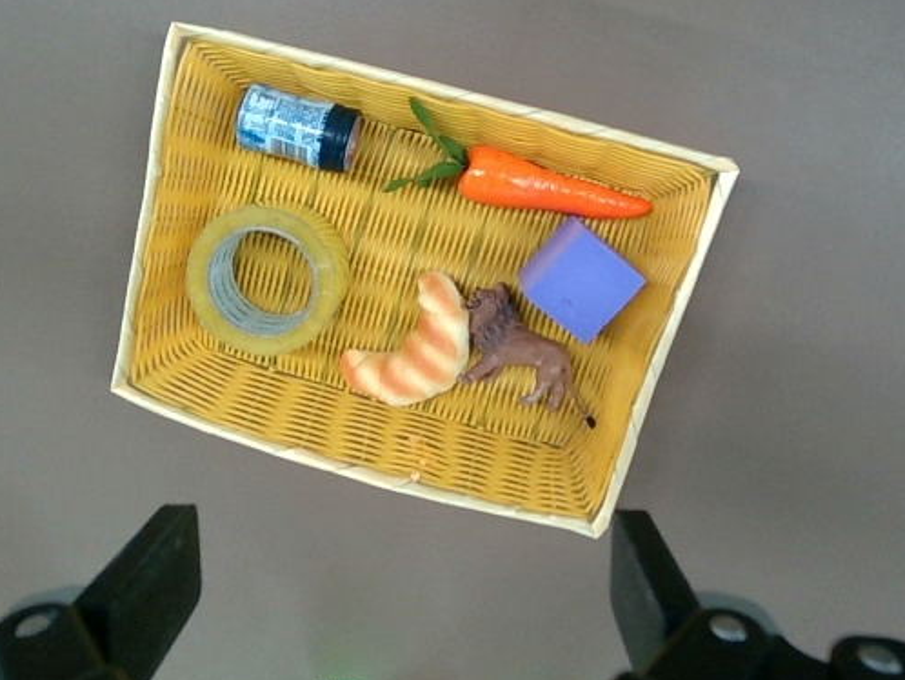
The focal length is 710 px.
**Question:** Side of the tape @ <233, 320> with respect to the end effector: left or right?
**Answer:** Left, that's it.

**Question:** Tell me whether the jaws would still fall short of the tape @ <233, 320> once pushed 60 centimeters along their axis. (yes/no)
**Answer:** No

